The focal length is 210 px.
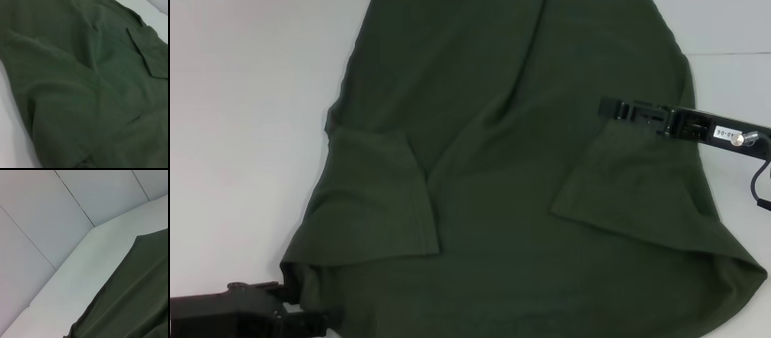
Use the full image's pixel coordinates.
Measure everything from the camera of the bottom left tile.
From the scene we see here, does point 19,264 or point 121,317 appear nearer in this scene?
point 121,317

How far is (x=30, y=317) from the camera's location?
77.6cm

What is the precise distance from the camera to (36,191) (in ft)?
3.432

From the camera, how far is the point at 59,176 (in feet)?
3.692

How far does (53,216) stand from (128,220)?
0.388 meters

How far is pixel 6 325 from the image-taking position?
2.876 ft

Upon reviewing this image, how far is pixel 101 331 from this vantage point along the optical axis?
449 millimetres

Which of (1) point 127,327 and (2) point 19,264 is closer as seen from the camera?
(1) point 127,327

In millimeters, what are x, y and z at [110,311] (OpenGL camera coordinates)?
(61, -131, -483)

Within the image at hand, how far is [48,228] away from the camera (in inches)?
42.18

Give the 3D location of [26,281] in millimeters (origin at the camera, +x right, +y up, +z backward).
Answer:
(-259, -125, -961)

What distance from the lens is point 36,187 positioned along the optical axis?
104.9 centimetres

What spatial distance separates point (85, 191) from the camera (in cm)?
110.8

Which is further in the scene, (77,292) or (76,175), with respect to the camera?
(76,175)

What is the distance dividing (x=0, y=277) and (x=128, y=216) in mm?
627

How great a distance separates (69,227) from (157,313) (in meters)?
0.847

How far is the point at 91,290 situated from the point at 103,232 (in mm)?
479

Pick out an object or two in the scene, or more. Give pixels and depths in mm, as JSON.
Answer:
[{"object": "panelled wall", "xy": [29, 215], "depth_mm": 1012}]
